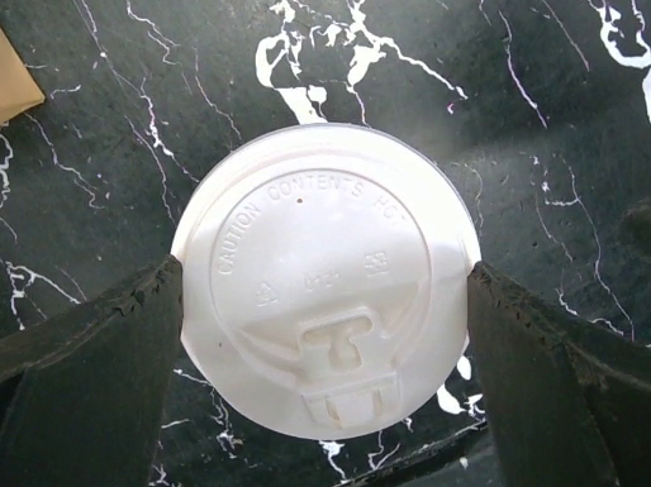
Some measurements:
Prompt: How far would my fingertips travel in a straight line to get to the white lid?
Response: About 0.004 meters straight-line.

